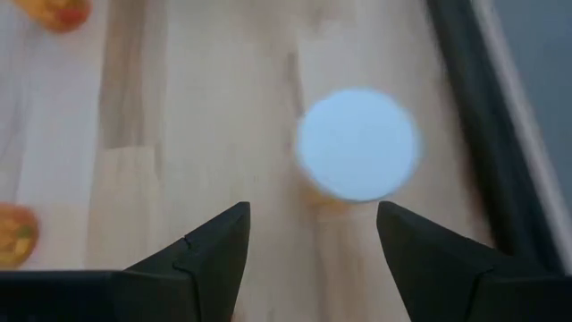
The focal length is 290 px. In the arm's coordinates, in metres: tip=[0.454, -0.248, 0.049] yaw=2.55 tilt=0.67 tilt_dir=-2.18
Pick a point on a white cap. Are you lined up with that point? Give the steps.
White cap: pixel (358, 144)
Where the gripper would land if lowered vertically: (304, 226)
Gap right in the picture ~ 0.015 m
Gap up in the picture ~ 0.024 m
Picture right, in the arm's axes = (cos(yaw), sin(yaw)) = (cos(2.55), sin(2.55)) = (-0.830, 0.558)
Picture up, in the arm's axes = (-sin(yaw), cos(yaw)) = (-0.558, -0.830)
Move = gap right * picture right + gap up * picture up = 0.015 * (-0.830, 0.558) + 0.024 * (-0.558, -0.830) = (-0.026, -0.012) m
Target = tip + move = (0.454, -0.248) + (-0.026, -0.012) = (0.428, -0.260) m
Length of the move = sqrt((-0.026)**2 + (-0.012)**2) = 0.029 m
Lined up (within 0.02 m)? 0.029 >= 0.02, so no
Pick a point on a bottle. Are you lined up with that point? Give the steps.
Bottle: pixel (60, 14)
Where the gripper would land if lowered vertically: (304, 226)
Gap right in the picture ~ -0.165 m
Gap up in the picture ~ 0.140 m
Picture right, in the arm's axes = (cos(yaw), sin(yaw)) = (cos(2.55), sin(2.55)) = (-0.830, 0.558)
Picture up, in the arm's axes = (-sin(yaw), cos(yaw)) = (-0.558, -0.830)
Move = gap right * picture right + gap up * picture up = -0.165 * (-0.830, 0.558) + 0.140 * (-0.558, -0.830) = (0.059, -0.208) m
Target = tip + move = (0.454, -0.248) + (0.059, -0.208) = (0.513, -0.456) m
Length of the move = sqrt(0.059**2 + (-0.208)**2) = 0.216 m
Lined up (within 0.02 m)? 0.216 >= 0.02, so no
